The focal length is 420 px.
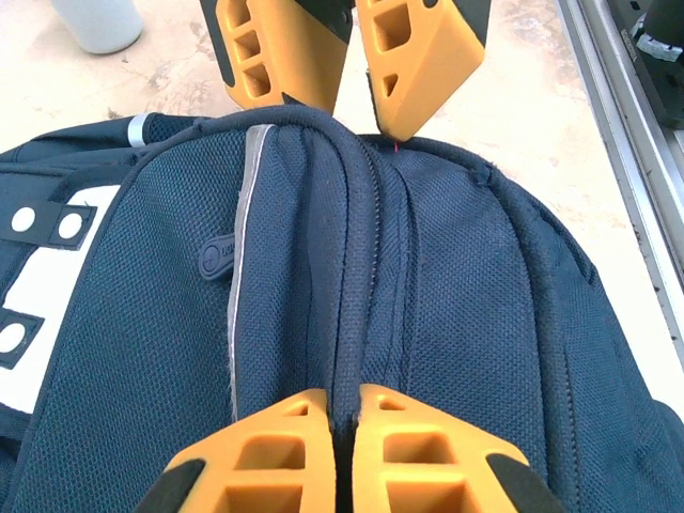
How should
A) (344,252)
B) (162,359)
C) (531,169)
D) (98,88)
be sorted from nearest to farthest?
(344,252) < (162,359) < (531,169) < (98,88)

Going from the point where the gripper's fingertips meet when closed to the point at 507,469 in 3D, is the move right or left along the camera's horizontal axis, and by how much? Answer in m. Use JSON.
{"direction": "right", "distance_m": 0.023}

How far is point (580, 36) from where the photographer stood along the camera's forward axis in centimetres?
38.6

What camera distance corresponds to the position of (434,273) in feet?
0.410

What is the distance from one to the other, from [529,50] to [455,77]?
32.5 centimetres

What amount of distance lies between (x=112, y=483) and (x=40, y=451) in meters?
0.032

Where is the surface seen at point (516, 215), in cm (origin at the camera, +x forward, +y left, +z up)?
(12.7, -5.5, 1.2)

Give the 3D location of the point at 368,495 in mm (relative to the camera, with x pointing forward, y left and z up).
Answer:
(54, -4, -32)

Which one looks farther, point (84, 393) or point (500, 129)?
point (500, 129)

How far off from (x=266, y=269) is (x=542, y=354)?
8.4 cm

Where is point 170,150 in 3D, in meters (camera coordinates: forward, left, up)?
(0.162, 0.065, 0.040)

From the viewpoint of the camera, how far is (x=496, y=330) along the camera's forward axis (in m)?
0.119

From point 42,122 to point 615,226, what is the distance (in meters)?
0.510

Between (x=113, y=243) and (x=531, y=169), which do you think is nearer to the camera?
(x=113, y=243)

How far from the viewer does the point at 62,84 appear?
0.441 metres

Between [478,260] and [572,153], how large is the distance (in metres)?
0.242

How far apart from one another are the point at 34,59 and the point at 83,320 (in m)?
0.477

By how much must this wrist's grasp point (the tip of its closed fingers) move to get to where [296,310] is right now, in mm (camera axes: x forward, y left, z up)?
(30, 13, 17)

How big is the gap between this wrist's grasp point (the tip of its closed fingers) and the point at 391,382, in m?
0.025

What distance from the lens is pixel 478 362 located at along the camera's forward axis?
117mm

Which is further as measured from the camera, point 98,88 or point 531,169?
point 98,88

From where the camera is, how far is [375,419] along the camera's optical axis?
7.4cm

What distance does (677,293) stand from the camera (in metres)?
0.249

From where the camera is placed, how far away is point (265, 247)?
13.0 centimetres

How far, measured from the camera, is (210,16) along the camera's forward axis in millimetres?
144

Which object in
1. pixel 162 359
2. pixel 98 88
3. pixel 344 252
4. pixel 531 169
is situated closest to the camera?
pixel 344 252

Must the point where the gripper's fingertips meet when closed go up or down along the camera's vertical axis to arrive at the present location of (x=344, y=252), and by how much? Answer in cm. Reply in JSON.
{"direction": "up", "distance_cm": 3.4}
